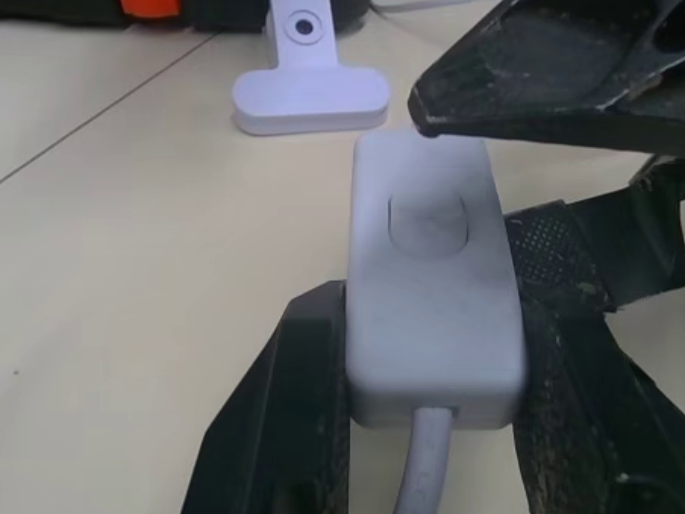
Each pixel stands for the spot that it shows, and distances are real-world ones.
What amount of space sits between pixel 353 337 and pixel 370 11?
0.338 m

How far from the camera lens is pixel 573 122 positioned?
68mm

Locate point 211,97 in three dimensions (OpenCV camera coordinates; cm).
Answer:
(-6.5, -7.9, 29.8)

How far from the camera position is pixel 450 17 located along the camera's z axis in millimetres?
370

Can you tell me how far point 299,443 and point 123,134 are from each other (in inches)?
9.51

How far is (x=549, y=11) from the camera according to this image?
7.2 centimetres

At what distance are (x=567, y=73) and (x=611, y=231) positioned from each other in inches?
2.67

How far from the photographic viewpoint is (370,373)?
0.247ft

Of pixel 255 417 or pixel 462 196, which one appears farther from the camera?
pixel 462 196

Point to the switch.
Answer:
(434,278)

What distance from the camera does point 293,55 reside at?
0.292 metres

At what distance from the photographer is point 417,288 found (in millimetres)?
81

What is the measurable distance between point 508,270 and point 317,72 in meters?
0.230

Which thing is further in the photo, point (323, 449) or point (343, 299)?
point (343, 299)

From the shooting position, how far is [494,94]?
74mm

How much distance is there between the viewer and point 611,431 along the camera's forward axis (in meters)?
0.060

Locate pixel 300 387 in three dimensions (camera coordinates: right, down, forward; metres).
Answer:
(-0.005, 0.015, 0.070)

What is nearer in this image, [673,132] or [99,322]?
[673,132]
